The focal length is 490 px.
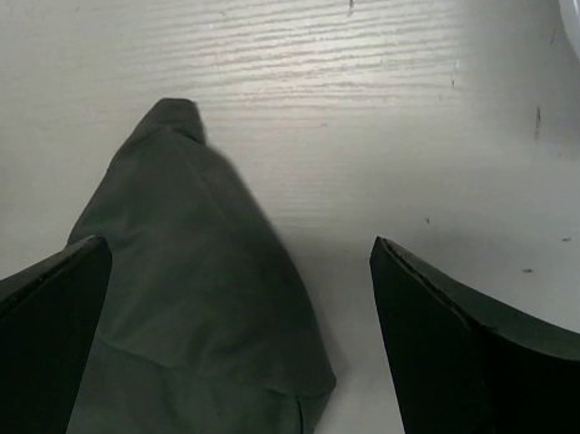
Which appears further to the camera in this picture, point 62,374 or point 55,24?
point 55,24

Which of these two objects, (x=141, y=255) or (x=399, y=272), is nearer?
(x=399, y=272)

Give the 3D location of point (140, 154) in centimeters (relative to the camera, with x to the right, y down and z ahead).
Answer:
(-7.9, -3.3, 25.2)

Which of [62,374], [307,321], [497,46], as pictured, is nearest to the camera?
[62,374]

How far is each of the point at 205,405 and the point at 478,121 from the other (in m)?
0.192

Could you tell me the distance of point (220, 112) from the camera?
0.249 meters

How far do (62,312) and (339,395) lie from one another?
0.625 ft

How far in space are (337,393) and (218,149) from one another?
146 mm

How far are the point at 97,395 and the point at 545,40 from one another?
0.909 ft

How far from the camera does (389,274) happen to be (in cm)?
13.5

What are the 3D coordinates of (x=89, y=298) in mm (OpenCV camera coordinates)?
(-55, 22, 131)

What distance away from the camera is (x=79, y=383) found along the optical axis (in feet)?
0.415

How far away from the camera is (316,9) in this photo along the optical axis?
23.1 cm

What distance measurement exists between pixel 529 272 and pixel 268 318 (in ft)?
0.415

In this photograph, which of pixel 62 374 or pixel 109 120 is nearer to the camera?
pixel 62 374

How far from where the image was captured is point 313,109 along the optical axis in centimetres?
24.0

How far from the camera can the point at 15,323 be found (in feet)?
0.300

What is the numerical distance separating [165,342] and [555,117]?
21.6cm

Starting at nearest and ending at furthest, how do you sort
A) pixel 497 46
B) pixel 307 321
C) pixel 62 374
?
1. pixel 62 374
2. pixel 497 46
3. pixel 307 321

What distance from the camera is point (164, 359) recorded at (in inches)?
9.90

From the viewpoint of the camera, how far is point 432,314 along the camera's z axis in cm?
10.4

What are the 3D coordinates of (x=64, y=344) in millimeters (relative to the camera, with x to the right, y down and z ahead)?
(-54, 31, 115)

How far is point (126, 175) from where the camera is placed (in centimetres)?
25.8
